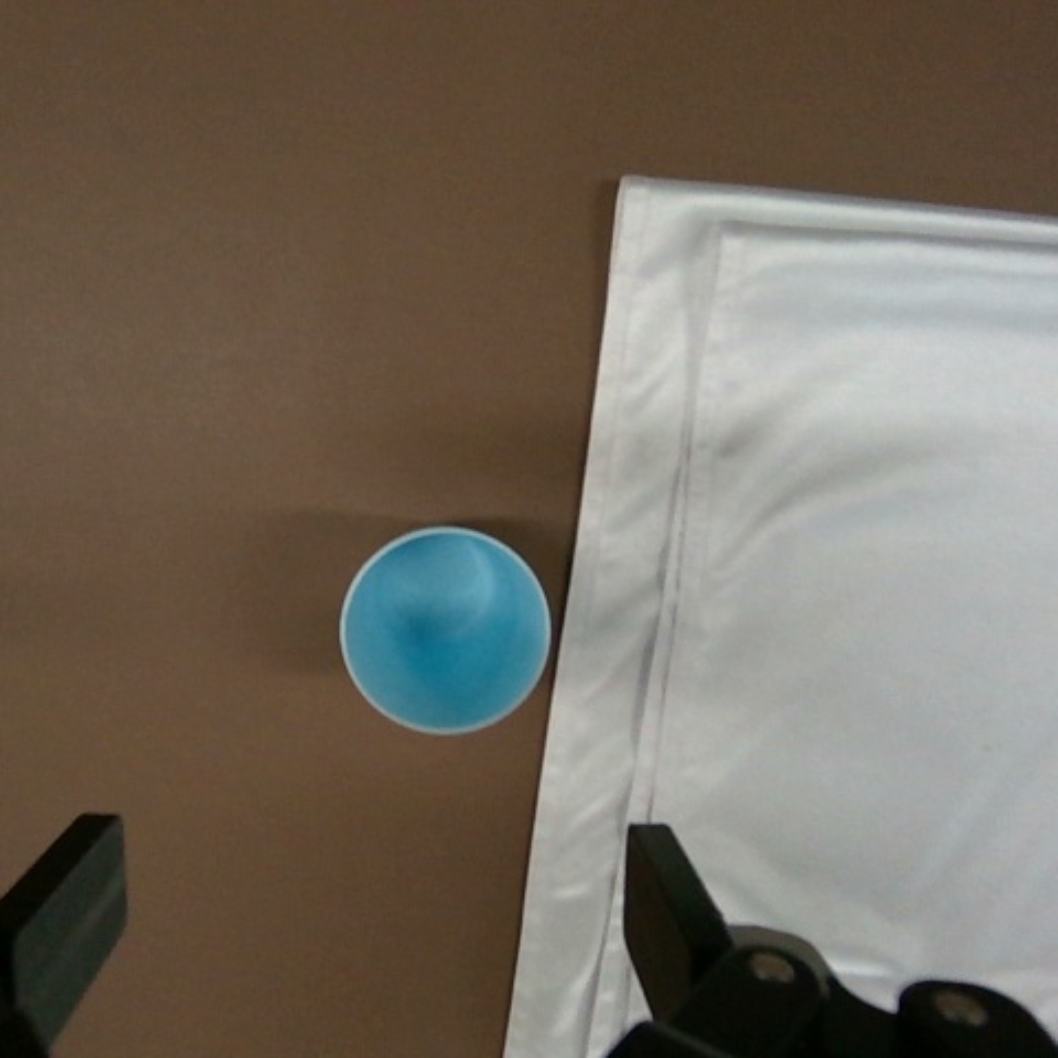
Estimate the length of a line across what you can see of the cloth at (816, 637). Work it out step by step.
True size ≈ 35.7 cm
Opposite edges: (816, 197), (816, 944)
Apparent size = 944 − 197 = 747 px
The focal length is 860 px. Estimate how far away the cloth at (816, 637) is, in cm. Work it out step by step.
Distance from the camera = focal length × true size ÷ apparent size = 860 × 35.7 ÷ 747 = 41.1 cm
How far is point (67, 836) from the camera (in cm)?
13.9
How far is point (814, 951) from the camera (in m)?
0.42
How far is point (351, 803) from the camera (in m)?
0.41
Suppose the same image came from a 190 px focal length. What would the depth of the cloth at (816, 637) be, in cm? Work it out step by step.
Distance from the camera = focal length × true size ÷ apparent size = 190 × 35.7 ÷ 747 = 9.1 cm
